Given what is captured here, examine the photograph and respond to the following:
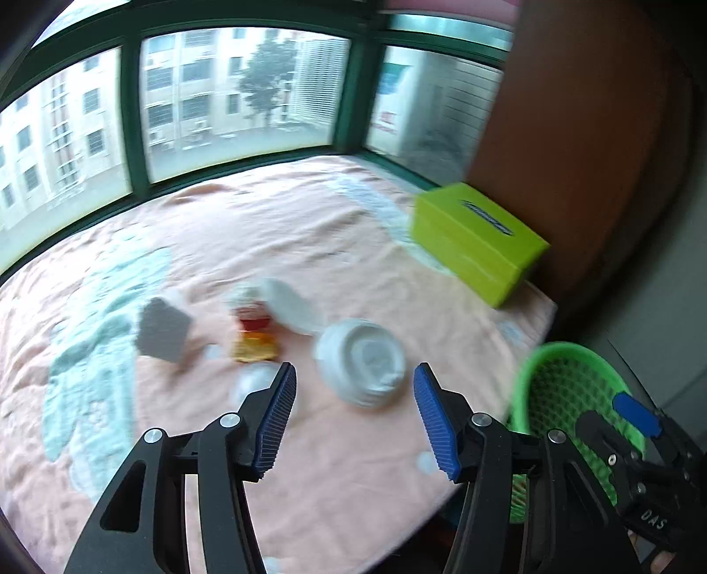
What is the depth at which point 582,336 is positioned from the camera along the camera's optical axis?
2.014 ft

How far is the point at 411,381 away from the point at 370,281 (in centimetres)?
15.7

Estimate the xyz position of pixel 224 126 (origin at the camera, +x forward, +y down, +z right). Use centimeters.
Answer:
(51.9, -43.4, -32.0)

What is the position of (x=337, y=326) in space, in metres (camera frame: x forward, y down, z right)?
(0.270, 0.026, -0.015)

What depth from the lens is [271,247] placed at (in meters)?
0.40

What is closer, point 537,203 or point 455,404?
point 455,404

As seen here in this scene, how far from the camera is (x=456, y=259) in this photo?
40.9 cm

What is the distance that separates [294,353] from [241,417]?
0.696 ft

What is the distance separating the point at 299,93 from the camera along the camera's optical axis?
584mm

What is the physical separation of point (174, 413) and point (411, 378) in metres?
0.25

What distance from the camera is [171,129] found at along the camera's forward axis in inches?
16.69

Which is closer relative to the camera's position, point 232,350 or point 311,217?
point 232,350

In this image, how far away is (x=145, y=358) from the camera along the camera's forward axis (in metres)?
0.24

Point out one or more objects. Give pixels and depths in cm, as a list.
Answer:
- white lidded cup (360, 366): 24.6 cm
- grey card (163, 329): 22.9 cm
- lime green box (477, 236): 35.5 cm
- pink bedspread (309, 238): 42.6 cm

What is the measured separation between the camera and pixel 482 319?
36.2cm

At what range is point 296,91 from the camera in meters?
0.57

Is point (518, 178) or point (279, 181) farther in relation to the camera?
point (279, 181)

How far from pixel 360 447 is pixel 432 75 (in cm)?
114.0
